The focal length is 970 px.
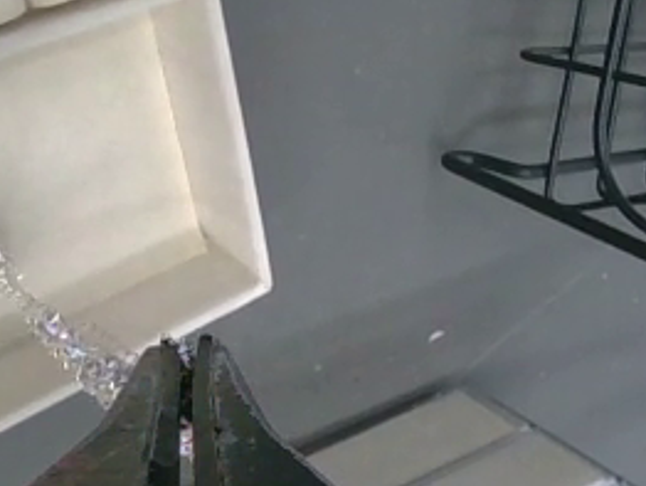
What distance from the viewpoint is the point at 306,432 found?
0.323 m

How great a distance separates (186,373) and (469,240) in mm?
221

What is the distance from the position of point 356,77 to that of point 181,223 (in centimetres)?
6.9

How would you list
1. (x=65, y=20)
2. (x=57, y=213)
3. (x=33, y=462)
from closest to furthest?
(x=65, y=20) → (x=57, y=213) → (x=33, y=462)

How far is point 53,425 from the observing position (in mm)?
259

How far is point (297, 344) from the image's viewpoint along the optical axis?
1.000ft

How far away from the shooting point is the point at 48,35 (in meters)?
0.200

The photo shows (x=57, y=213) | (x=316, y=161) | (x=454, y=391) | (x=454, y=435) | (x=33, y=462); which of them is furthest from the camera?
(x=454, y=391)

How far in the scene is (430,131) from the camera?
12.17 inches

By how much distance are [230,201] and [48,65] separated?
0.184ft

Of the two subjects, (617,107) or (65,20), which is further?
(617,107)

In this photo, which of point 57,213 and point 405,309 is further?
point 405,309

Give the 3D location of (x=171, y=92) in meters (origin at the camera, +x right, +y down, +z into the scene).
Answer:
(-0.038, -0.038, 0.239)

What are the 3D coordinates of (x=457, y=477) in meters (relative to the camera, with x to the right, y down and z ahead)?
(0.041, 0.073, 0.308)

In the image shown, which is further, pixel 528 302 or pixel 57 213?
pixel 528 302

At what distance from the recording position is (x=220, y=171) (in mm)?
239

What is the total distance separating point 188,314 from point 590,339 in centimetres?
21.9

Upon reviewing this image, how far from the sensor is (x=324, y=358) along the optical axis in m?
0.316

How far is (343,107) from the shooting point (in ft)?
0.933

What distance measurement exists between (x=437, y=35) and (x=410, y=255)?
0.235 feet

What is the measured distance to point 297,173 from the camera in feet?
0.924

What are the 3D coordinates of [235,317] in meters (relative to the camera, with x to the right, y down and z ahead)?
(-0.026, 0.022, 0.286)

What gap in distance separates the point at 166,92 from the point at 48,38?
0.144 ft
